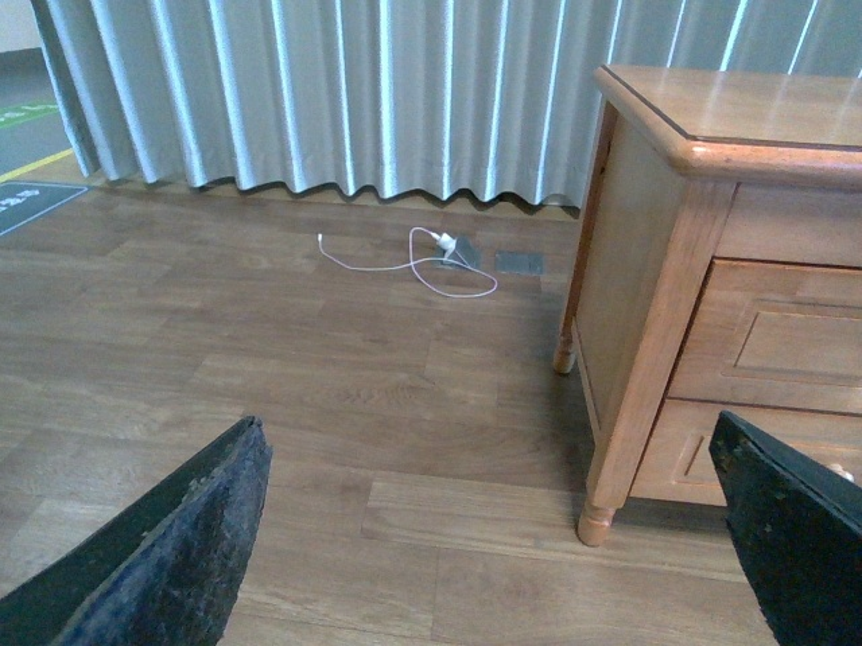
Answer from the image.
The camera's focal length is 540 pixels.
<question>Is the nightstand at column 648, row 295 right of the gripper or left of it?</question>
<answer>right</answer>
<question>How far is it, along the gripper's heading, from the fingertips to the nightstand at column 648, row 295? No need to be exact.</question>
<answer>approx. 353 millimetres</answer>
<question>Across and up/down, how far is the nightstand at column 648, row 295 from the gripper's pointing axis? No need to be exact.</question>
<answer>186 millimetres to the right / 146 millimetres down</answer>
